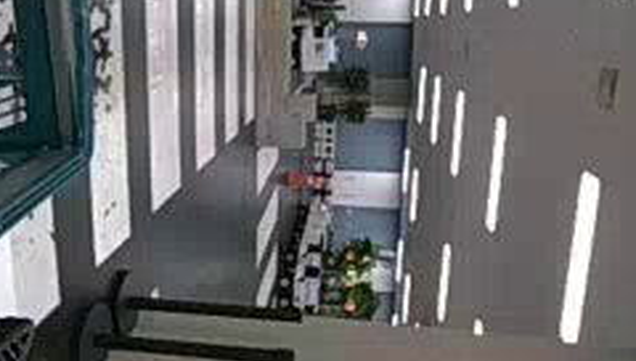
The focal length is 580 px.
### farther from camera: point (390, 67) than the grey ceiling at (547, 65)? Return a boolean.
true

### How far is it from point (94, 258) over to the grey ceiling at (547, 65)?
4.07 metres

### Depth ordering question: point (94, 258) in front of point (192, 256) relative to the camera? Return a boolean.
true

